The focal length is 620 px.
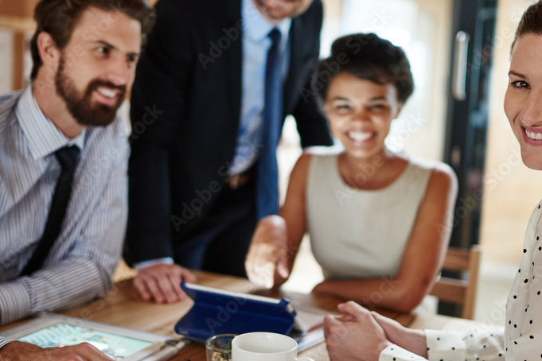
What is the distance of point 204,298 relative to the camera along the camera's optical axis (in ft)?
4.27

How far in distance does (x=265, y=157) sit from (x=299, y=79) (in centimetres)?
33

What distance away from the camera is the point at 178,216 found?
7.68 ft

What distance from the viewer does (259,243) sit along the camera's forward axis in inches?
70.0

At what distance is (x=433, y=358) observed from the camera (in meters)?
1.21

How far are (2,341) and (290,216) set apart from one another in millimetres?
1090

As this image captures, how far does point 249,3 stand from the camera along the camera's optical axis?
2.26 meters

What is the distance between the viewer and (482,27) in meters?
2.94

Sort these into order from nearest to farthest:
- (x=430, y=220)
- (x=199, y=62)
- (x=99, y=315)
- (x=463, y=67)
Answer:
(x=99, y=315), (x=430, y=220), (x=199, y=62), (x=463, y=67)

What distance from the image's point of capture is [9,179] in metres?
1.50

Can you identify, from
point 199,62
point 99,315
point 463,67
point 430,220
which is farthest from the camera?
point 463,67

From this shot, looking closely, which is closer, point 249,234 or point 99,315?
point 99,315

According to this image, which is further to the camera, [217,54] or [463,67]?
[463,67]

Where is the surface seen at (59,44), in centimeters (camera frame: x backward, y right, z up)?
(-168, -56, 36)

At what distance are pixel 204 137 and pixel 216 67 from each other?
0.26 m

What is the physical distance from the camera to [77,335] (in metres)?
1.28

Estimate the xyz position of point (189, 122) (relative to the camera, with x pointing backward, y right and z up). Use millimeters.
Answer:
(-2243, -291, 207)

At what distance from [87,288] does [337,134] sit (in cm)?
90

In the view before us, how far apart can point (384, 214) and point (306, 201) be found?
28 cm

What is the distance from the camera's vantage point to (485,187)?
3.02m

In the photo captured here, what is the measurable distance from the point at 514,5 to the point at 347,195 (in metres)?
1.54

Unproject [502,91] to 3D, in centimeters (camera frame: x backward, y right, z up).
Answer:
(-299, 113, 43)
